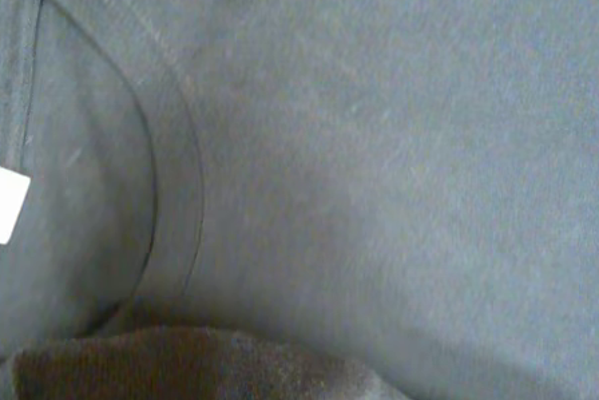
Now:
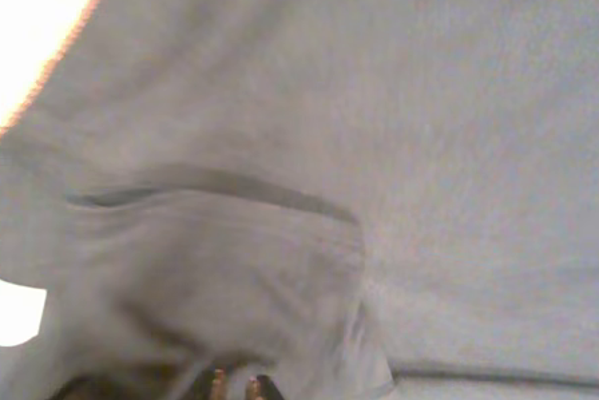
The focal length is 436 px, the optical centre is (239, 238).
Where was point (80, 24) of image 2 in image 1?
out of view
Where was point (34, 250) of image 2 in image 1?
[15, 128]
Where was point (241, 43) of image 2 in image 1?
out of view
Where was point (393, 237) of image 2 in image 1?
[472, 188]
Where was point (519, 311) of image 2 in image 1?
[590, 296]
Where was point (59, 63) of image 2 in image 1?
out of view
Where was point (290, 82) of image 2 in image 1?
out of view
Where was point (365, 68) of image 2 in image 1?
out of view
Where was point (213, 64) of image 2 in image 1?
out of view
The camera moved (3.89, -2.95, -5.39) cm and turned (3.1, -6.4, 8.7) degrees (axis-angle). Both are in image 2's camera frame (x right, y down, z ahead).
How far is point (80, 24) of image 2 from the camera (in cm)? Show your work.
Same point in image 1: out of view, so can't triangulate
Depth ≈ 23.9 cm
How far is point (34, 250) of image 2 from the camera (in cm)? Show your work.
Same point in image 1: (15, 128)
Lens distortion: small
Without the rotation = (15, 128) rotated by (-3.1, 6.4, -8.7) degrees = (64, 187)
Disparity in y = 187 − 250 = -63 px
Pixels from centre = 187 − 238 = -51 px
Depth = (focal length × move down − pixels from centre × move ahead) / disparity = (436 × (-2.95) − (-51) × (-5.39)) / (-63) = (-1286.2 − 274.89) / (-63) = -1561.09 / (-63) = 24.8 cm
